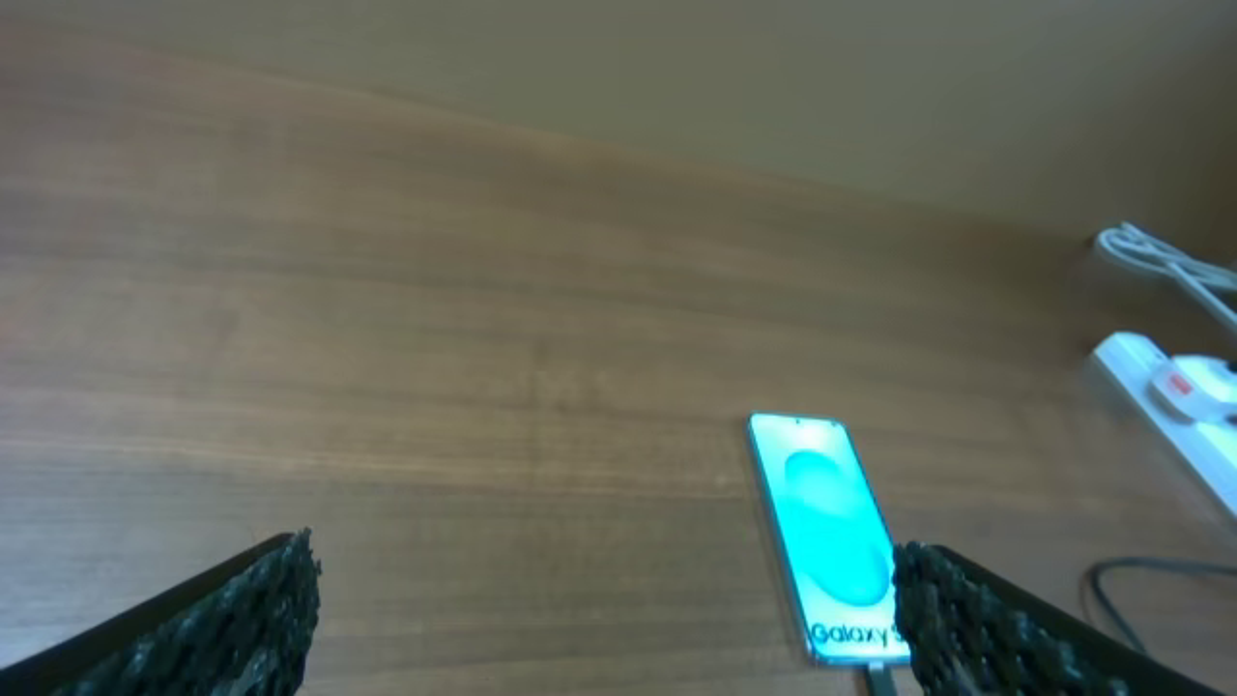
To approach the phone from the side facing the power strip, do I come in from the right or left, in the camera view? right
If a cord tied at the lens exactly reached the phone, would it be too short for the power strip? yes
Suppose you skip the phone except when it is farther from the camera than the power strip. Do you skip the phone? yes
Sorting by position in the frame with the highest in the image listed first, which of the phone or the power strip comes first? the power strip
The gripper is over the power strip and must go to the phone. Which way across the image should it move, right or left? left
